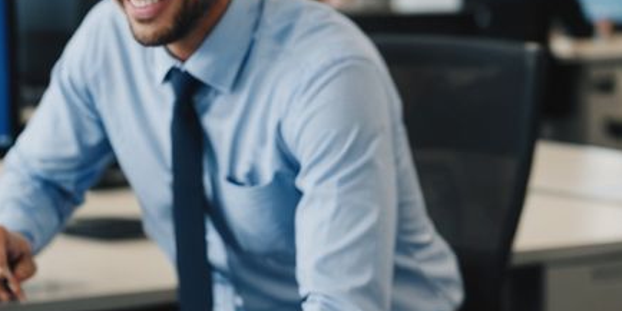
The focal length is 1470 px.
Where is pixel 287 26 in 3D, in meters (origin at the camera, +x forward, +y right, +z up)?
(1.88, -0.03, 0.16)

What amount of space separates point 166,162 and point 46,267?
1.08 ft

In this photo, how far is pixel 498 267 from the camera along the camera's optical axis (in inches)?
82.4

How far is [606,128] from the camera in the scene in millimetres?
6382

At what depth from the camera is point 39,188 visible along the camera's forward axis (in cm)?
207

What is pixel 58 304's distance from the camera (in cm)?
195

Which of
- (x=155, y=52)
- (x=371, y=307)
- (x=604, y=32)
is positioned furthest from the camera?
(x=604, y=32)

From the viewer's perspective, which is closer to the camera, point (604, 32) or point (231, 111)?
point (231, 111)

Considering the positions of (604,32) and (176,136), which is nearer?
(176,136)

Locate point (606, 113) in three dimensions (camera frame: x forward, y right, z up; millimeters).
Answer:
(6633, 1323, 186)

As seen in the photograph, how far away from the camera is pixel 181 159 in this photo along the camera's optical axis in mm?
1856

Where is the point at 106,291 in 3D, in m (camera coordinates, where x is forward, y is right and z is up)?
(2.01, -0.28, -0.19)

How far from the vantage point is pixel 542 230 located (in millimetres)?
2460

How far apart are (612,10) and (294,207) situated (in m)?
6.01

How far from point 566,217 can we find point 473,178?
0.48 meters

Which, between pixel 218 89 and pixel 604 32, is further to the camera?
pixel 604 32

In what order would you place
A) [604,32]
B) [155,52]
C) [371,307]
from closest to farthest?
[371,307], [155,52], [604,32]

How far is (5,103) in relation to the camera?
2418mm

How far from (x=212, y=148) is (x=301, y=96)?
16 cm

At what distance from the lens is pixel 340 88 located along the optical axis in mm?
1763

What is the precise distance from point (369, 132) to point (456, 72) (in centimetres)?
47

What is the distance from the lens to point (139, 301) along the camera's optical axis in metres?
2.03

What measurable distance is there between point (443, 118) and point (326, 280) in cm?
61
